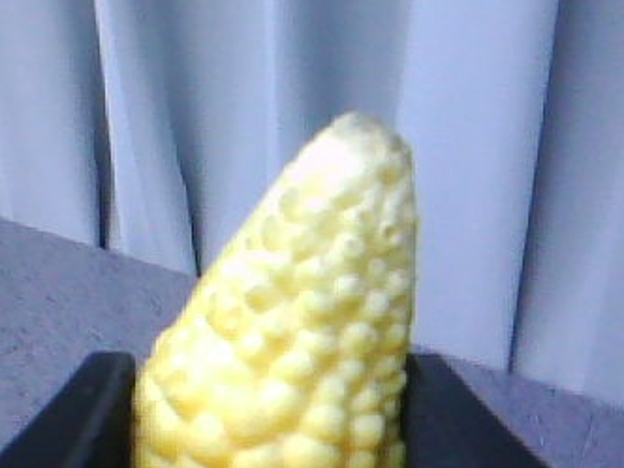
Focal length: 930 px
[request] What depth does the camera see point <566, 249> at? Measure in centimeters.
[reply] 60.7 centimeters
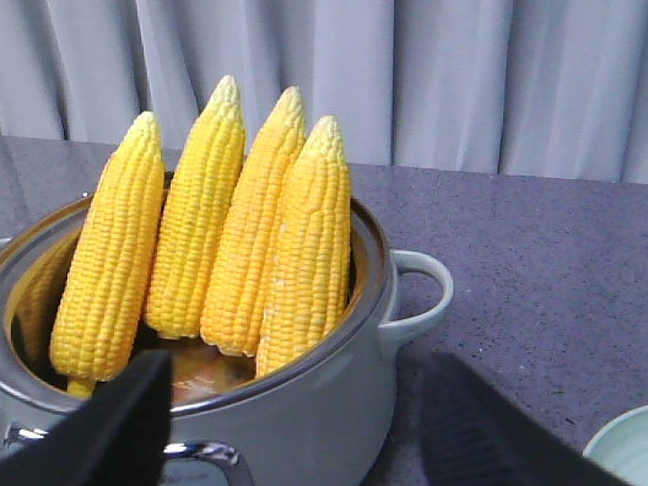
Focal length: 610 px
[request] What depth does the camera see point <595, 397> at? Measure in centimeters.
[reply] 42.8 centimeters
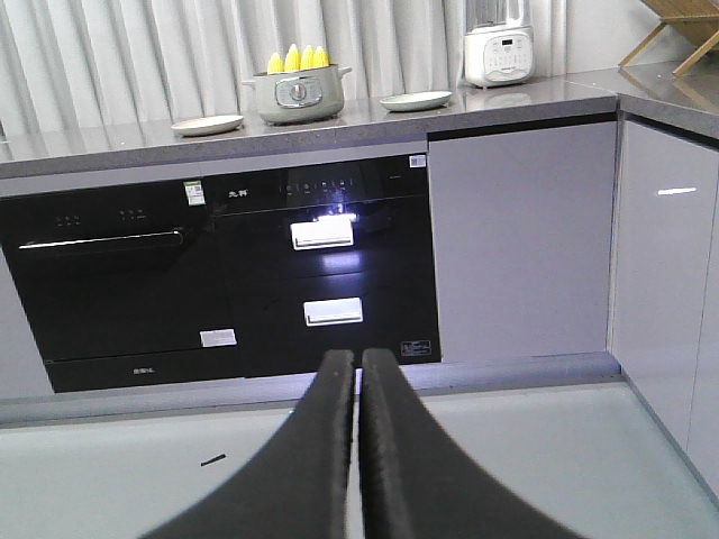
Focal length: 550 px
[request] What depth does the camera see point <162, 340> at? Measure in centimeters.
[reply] 162.2 centimeters
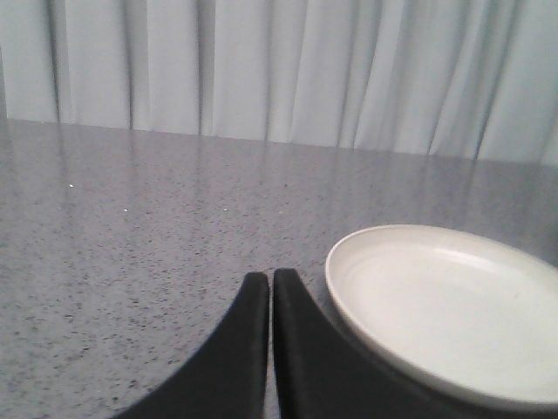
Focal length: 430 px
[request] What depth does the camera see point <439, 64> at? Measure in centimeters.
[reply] 71.5 centimeters
